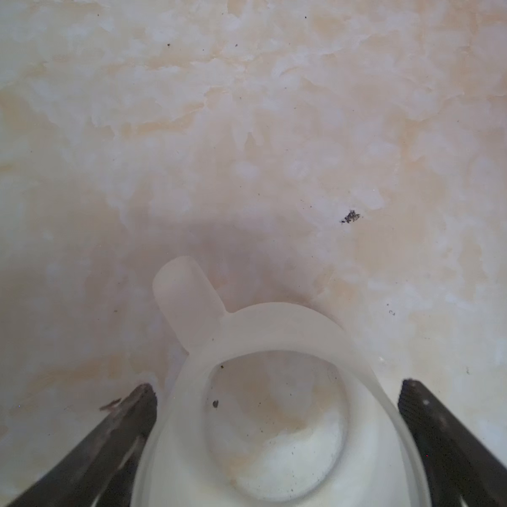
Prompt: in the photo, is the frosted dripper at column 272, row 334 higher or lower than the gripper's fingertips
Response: Higher.

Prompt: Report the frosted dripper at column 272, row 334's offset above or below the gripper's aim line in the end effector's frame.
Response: Down 2.9 cm.

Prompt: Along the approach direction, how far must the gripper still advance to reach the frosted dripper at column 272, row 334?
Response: Approximately 6.1 cm.

